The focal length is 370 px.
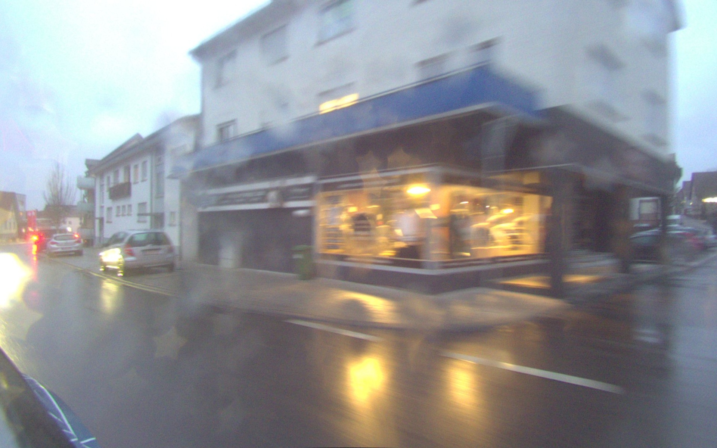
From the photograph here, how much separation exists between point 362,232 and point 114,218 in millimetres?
29849

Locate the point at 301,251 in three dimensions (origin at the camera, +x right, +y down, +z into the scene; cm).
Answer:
(-144, 79, 1038)

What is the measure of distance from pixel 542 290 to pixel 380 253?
3.88 m

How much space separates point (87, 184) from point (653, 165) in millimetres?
49342

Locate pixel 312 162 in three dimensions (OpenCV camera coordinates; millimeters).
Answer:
(-1206, -1759, 11226)

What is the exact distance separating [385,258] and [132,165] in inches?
1013

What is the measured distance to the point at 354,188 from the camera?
33.2 feet

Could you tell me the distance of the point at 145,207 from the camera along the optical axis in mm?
25735

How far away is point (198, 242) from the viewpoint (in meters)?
18.3

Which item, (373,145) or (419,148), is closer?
(419,148)

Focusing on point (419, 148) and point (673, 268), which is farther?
point (673, 268)

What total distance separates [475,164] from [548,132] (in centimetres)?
173

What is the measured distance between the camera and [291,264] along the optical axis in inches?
466

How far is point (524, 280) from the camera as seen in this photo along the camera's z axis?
31.1ft

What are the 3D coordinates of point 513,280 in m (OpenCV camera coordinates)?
(4.10, 1.45, 9.52)

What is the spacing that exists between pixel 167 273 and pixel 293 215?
5.12m

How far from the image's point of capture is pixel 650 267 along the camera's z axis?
13.2m

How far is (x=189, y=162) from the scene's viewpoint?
53.4 feet

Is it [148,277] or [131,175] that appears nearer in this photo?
[148,277]

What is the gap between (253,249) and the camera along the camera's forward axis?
44.4ft

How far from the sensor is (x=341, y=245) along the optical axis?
34.4ft

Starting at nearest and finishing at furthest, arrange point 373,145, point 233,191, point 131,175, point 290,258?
1. point 373,145
2. point 290,258
3. point 233,191
4. point 131,175

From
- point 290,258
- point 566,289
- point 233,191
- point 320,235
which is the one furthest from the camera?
point 233,191
